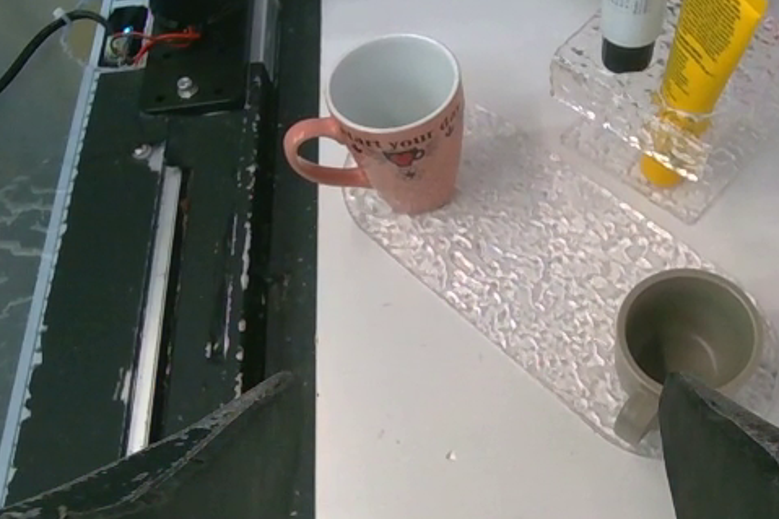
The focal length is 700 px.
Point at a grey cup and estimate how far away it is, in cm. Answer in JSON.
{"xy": [693, 332], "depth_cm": 35.6}
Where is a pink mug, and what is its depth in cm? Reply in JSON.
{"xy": [396, 96], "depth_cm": 38.5}
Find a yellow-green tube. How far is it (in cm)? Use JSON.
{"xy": [721, 5], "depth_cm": 30.4}
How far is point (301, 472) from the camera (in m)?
0.360
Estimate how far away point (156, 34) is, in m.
0.493
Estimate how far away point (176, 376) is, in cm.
38.4
